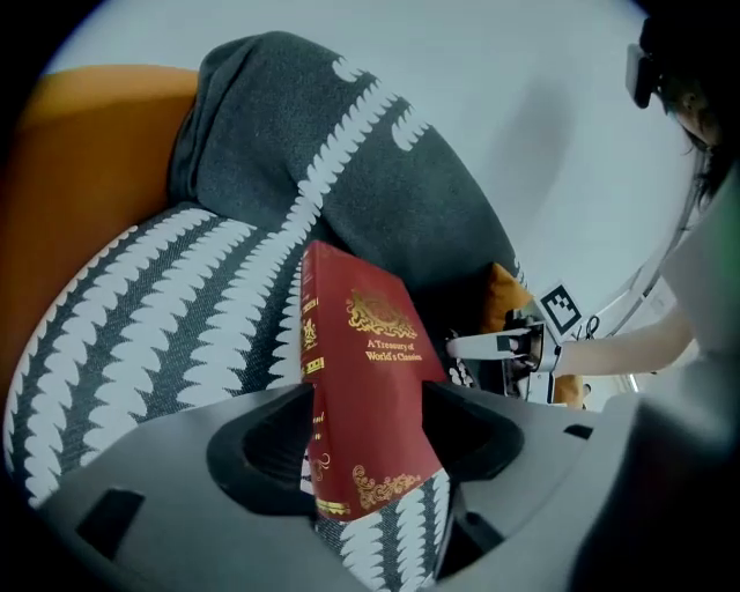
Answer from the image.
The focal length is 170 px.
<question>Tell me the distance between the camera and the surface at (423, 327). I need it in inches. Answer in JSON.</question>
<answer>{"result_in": 9.7}</answer>
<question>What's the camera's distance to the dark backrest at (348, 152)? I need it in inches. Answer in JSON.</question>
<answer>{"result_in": 7.8}</answer>
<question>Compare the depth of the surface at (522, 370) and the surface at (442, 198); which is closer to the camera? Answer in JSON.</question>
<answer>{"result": "surface at (522, 370)"}</answer>
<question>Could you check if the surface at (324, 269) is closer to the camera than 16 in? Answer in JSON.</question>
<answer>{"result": true}</answer>
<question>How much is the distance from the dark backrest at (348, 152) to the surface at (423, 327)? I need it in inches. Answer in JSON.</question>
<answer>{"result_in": 10.7}</answer>
